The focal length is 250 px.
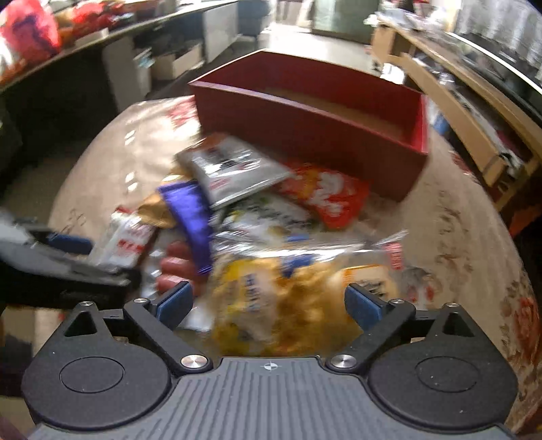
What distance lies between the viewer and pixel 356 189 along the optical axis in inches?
9.19

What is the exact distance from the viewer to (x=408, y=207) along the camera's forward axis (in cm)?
24.5

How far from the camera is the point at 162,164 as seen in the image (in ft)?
0.90

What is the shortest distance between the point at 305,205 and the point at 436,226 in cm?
15.2

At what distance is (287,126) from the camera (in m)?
0.25

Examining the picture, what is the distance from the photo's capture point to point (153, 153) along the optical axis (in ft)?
0.94

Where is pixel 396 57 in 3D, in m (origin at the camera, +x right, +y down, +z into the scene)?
(0.577, -0.785, 0.854)

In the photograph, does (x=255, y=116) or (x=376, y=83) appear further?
(x=376, y=83)

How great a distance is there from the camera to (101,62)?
375mm

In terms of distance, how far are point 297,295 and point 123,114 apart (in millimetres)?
411

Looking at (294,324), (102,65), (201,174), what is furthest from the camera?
(102,65)

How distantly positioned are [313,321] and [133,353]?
0.331 ft

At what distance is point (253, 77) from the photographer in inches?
14.19

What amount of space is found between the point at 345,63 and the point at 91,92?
154.0 centimetres

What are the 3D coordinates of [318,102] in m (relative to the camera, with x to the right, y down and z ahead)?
(0.075, -0.199, 0.359)

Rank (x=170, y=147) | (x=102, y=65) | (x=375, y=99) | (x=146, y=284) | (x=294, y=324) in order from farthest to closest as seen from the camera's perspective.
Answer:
(x=102, y=65) > (x=375, y=99) > (x=170, y=147) > (x=146, y=284) > (x=294, y=324)

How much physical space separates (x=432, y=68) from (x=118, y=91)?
895 mm

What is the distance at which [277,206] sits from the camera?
21.1cm

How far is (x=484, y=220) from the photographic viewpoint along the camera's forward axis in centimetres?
23.9

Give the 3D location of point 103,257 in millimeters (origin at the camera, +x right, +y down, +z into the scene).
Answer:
(-152, 26, 193)

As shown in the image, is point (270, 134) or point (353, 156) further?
point (270, 134)

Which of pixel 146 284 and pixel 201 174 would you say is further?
pixel 201 174

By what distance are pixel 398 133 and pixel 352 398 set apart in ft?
1.24
